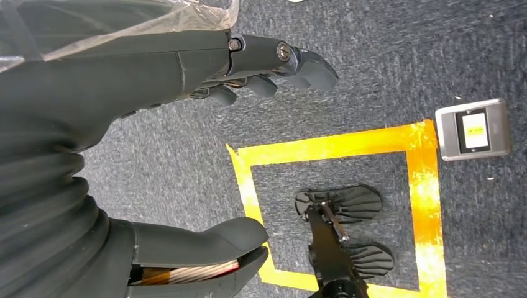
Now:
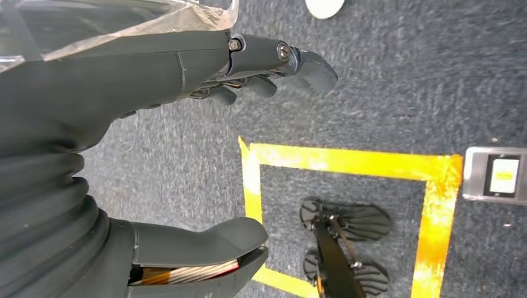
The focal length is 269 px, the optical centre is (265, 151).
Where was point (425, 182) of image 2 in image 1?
[404, 152]
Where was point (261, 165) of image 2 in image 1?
[251, 167]
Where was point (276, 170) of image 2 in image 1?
[266, 169]
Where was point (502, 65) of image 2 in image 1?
[447, 27]
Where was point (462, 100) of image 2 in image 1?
[419, 67]
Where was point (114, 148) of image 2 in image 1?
[117, 179]
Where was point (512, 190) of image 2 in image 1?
[486, 143]
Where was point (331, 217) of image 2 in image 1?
[323, 203]
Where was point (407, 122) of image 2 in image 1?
[375, 98]
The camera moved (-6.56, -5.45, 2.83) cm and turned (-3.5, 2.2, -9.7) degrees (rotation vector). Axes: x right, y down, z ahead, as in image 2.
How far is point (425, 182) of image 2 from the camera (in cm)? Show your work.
In image 1: (404, 152)
Lens distortion: small
With the camera's turn undone = (404, 152) rotated by (3.5, -2.2, 9.7) degrees = (390, 158)
Disparity in x = 390 - 425 = -35 px
Pixels from centre = 390 - 265 = 125 px
Depth = (focal length * move right - pixels from centre * move ahead) / disparity = (269 * (-6.56) - 125 * 2.83) / (-35) = (-1764.64 - 353.75) / (-35) = -2118.39 / (-35) = 60.5 cm
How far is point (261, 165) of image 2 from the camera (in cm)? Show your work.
In image 1: (251, 167)
Lens distortion: small
With the camera's turn undone = (251, 167) rotated by (3.5, -2.2, 9.7) degrees = (240, 147)
Disparity in x = 240 - 261 = -21 px
Pixels from centre = 240 - 265 = -25 px
Depth = (focal length * move right - pixels from centre * move ahead) / disparity = (269 * (-6.56) - (-25) * 2.83) / (-21) = (-1764.64 - (-70.75)) / (-21) = -1693.89 / (-21) = 80.7 cm
